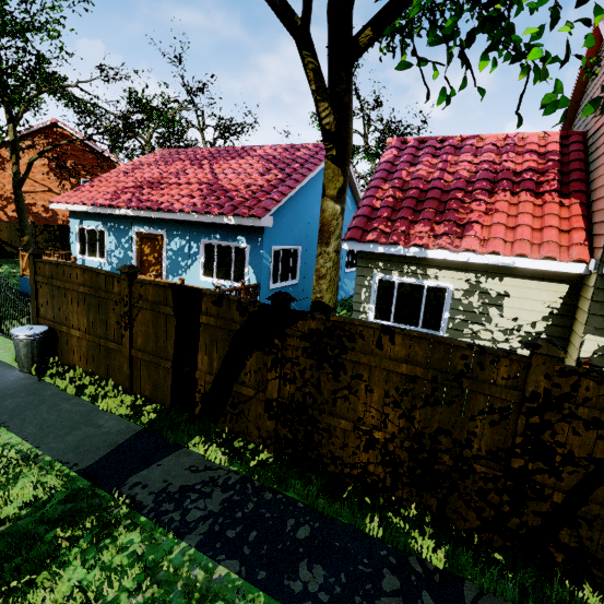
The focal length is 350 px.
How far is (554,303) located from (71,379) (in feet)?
34.8

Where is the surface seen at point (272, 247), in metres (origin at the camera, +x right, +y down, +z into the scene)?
(-0.94, -1.76, 11.12)

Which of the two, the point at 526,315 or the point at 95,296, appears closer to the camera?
the point at 95,296

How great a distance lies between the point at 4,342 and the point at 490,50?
11.9m

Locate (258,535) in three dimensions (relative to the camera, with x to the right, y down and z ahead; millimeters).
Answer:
(-521, 2787, 4261)

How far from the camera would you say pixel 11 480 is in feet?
15.9

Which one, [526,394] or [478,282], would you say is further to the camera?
[478,282]

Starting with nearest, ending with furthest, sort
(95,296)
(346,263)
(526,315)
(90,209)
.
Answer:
(95,296) < (526,315) < (90,209) < (346,263)

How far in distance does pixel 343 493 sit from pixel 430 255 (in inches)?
219

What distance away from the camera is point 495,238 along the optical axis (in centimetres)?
774

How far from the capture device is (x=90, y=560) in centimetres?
384

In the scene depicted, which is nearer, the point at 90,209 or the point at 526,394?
the point at 526,394

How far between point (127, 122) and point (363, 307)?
20.0m

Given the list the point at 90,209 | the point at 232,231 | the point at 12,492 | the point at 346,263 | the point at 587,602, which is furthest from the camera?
the point at 346,263

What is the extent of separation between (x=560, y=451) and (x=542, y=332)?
485 cm

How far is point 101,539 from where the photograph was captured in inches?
161

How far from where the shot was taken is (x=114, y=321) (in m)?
7.12

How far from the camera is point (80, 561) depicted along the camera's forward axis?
3.82 metres

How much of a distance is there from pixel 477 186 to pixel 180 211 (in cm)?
885

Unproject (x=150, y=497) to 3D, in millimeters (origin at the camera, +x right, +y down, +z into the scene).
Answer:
(-2004, 2574, 4696)

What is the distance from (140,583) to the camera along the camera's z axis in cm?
364

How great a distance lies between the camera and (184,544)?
4086 millimetres

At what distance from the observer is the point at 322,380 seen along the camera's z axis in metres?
5.09
